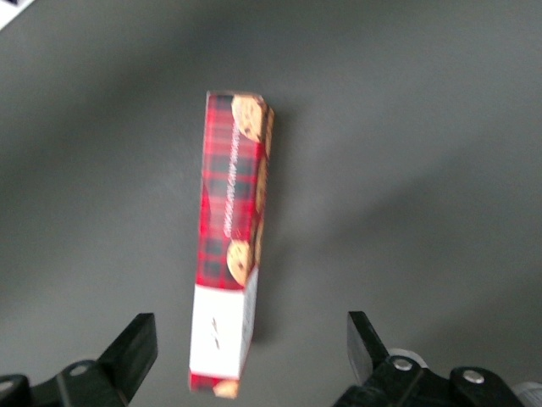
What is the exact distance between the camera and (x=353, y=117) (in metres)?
0.302

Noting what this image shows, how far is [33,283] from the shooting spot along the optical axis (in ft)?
1.156

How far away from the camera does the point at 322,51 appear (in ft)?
0.969

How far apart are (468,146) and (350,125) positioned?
109 mm

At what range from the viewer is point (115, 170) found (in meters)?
0.326

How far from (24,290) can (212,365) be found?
0.246 meters

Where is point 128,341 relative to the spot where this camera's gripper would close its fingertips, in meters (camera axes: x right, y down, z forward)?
(-0.042, -0.003, -0.042)

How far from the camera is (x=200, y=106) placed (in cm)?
31.1

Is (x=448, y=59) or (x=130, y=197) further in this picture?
(x=130, y=197)

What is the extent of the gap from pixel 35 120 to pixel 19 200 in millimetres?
85

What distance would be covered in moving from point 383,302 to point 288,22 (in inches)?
10.98

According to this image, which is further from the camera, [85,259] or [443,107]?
[85,259]

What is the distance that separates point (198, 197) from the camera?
0.323 meters

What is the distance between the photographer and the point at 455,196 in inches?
12.00

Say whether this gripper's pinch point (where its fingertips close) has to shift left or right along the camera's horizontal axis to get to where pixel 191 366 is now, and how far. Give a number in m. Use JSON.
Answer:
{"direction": "left", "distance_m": 0.052}

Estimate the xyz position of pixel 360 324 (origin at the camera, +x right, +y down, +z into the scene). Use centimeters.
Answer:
(3.5, 4.6, 13.0)

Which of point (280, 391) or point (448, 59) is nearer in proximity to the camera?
point (448, 59)

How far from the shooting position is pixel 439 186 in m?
0.305

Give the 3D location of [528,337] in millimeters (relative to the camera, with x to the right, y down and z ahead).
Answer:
(249, 127, 319)

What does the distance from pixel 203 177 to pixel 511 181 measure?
0.905 ft

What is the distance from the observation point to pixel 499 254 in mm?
310

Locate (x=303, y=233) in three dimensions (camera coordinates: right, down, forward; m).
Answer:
(0.029, 0.025, 0.321)

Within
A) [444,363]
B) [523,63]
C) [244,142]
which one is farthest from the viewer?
[444,363]

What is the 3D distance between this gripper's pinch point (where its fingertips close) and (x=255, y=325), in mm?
188

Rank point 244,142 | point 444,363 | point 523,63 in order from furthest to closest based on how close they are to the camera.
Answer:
point 444,363, point 523,63, point 244,142

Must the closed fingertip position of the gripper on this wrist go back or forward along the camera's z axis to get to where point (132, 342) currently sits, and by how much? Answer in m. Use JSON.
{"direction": "back", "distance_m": 0.039}

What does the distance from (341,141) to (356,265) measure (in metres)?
0.121
